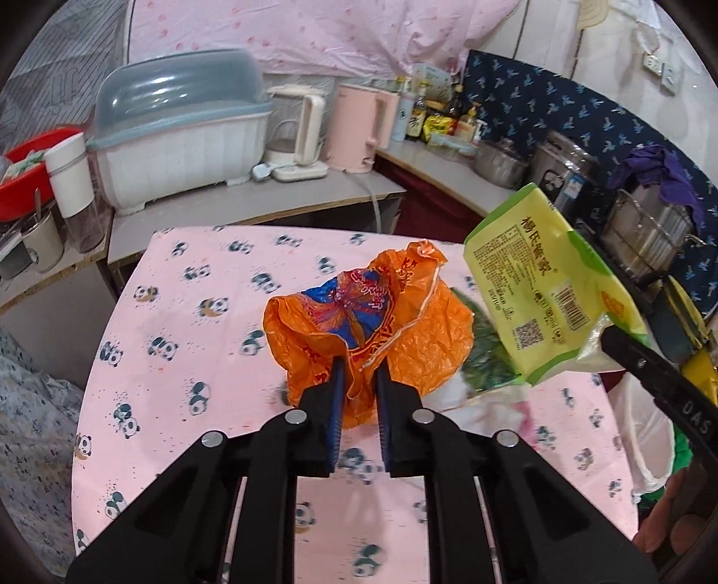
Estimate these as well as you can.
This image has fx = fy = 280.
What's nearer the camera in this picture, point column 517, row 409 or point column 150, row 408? Going with point column 150, row 408.
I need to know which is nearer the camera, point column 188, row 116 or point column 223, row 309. It's point column 223, row 309.
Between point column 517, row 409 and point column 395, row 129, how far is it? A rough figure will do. Around 91 centimeters, point to point.
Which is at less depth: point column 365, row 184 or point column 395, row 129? That would be point column 365, row 184.
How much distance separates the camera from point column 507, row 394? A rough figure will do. 27 centimeters, roughly.
